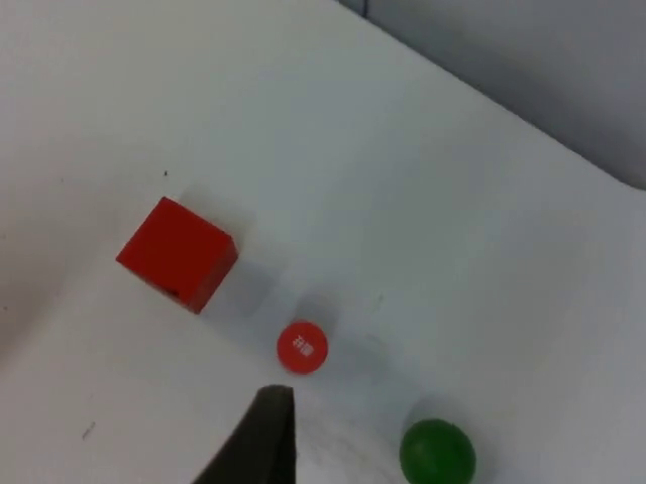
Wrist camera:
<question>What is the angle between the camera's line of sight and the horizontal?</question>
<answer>around 72°</answer>
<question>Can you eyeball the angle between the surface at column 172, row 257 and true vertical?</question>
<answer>around 88°</answer>
